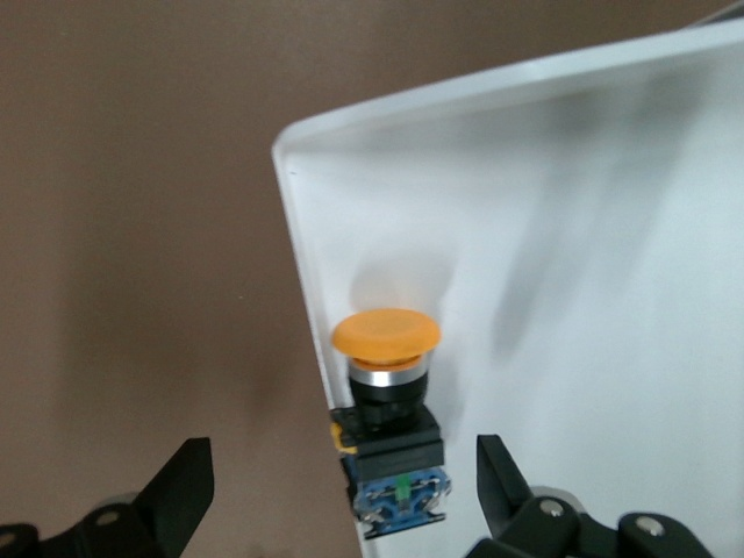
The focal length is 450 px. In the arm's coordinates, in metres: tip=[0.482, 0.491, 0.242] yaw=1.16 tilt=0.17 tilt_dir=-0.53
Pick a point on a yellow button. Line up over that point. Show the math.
Yellow button: pixel (388, 401)
Going straight down, the gripper lands at: (345, 444)
Gap right in the image ≈ 0.016 m
Gap up in the image ≈ 0.019 m
Image right, in the arm's axes = (cos(yaw), sin(yaw)) = (cos(1.16), sin(1.16)) = (0.399, 0.917)
Image up, in the arm's axes = (-sin(yaw), cos(yaw)) = (-0.917, 0.399)
Move = gap right × image right + gap up × image up = 0.016 × (0.399, 0.917) + 0.019 × (-0.917, 0.399) = (-0.011, 0.022) m
Target = tip + move = (0.482, 0.491) + (-0.011, 0.022) = (0.471, 0.513) m
Distance to move = √((-0.011)² + 0.022²) = 0.025 m
Already lined up (within 0.02 m)? 0.025 ≥ 0.02, so no
